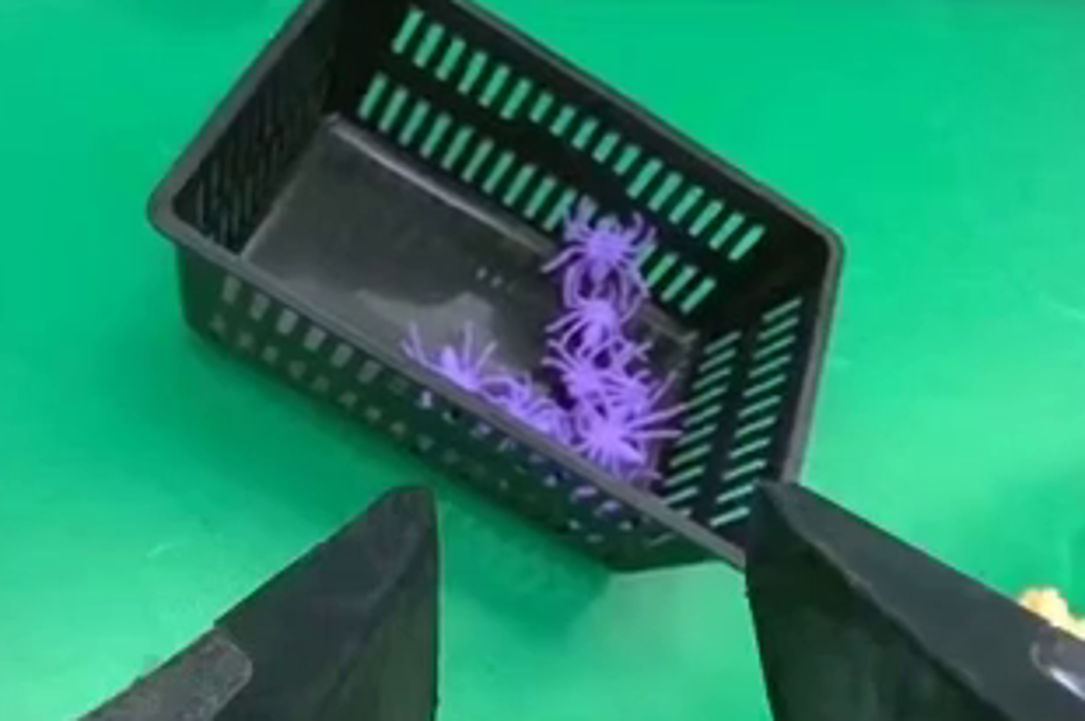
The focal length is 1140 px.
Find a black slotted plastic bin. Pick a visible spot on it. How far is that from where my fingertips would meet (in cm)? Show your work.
Where the fingertips would meet: pixel (595, 545), depth ~ 11.0 cm
Black slotted plastic bin: pixel (383, 176), depth ~ 31.9 cm
Ahead = object depth - fingertip depth = 31.9 - 11.0 = 20.9 cm
Right of the fingertips ~ -4.0 cm
Down from the fingertips ~ -6.7 cm
Straight-line distance = sqrt(ahead**2 + right**2 + down**2) = sqrt(20.9**2 + (-4.0)**2 + (-6.7)**2) = 22.3 cm
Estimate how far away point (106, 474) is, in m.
0.244
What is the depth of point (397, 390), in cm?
24.7
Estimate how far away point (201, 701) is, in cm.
6.5
